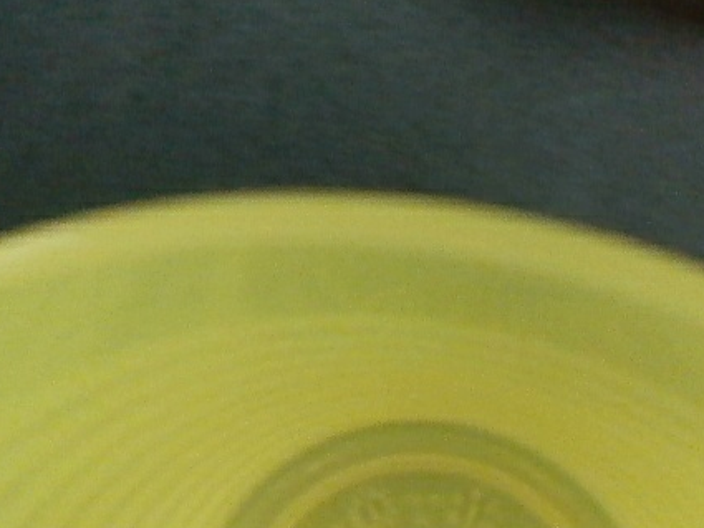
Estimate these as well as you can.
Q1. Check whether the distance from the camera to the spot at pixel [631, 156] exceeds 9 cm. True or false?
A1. true

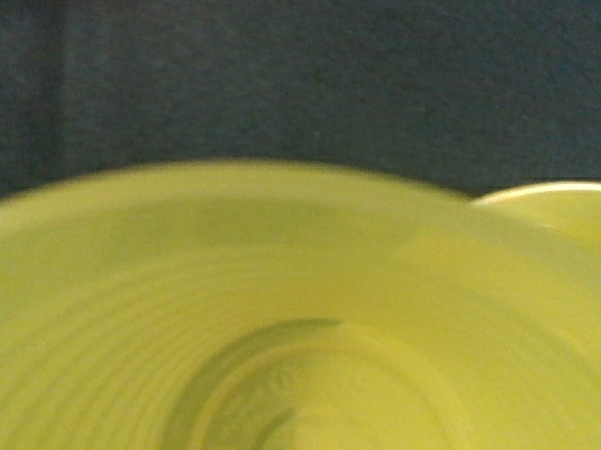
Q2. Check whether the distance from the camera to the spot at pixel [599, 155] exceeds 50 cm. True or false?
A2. false

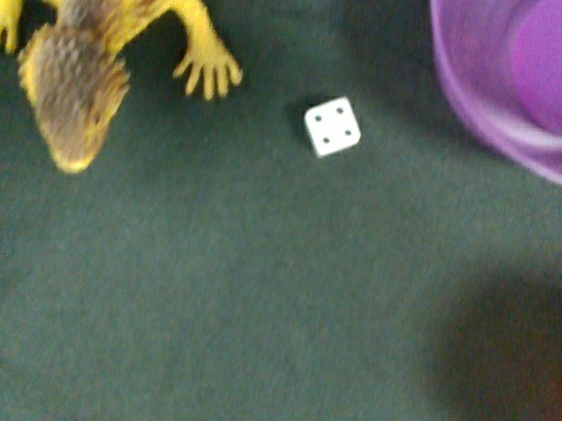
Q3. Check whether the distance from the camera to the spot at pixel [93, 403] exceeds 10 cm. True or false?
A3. true

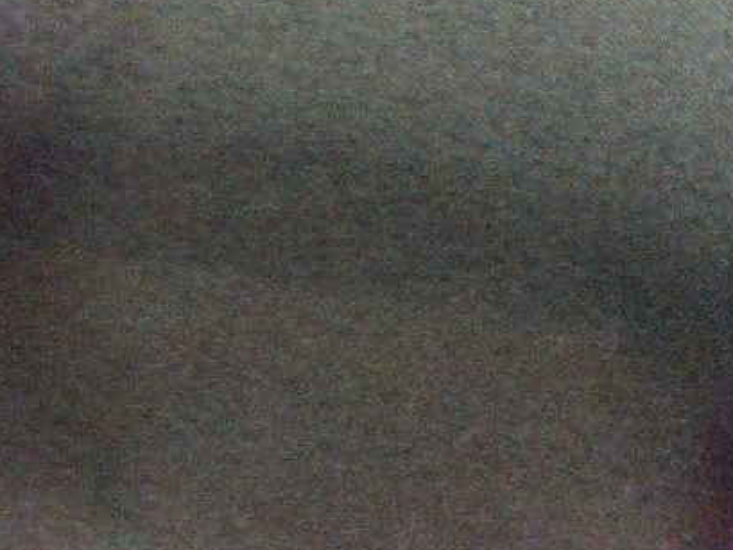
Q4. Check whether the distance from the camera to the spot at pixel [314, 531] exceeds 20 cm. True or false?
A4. false

